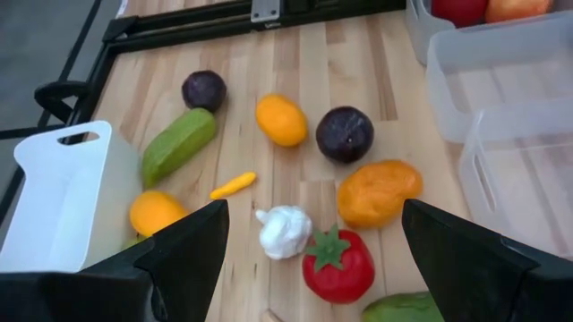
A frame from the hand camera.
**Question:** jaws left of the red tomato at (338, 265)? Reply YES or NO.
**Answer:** YES

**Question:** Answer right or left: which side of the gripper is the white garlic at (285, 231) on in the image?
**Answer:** left

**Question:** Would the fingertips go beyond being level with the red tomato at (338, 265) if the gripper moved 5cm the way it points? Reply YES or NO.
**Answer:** NO

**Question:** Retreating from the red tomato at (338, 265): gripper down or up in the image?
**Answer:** up

